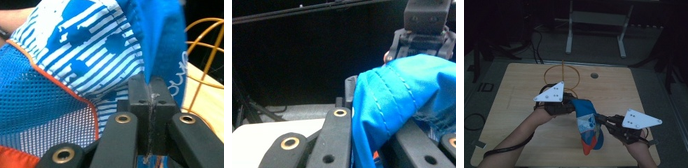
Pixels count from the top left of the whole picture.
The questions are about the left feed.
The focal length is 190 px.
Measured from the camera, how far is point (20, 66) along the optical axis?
123mm

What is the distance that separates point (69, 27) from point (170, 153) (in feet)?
0.256

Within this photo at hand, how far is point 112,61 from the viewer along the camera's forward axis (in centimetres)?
10.3

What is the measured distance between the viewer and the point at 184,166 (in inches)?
2.68

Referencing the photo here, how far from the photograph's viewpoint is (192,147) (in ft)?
0.183

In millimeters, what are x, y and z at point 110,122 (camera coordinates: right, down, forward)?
(0, 15, 71)

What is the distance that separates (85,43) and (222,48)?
5.492 feet

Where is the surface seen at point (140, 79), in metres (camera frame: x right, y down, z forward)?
(0.016, -0.002, 0.102)

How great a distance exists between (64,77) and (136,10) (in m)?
0.061

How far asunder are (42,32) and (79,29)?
41mm

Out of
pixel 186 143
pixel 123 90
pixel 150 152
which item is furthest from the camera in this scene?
pixel 123 90

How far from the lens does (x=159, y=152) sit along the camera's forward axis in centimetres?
8.3

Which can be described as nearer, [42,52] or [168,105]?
[168,105]

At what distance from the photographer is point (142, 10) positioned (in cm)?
9.7

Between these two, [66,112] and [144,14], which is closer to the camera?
[144,14]

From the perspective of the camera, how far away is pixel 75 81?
0.122 meters

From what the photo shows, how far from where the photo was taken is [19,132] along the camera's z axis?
117 millimetres
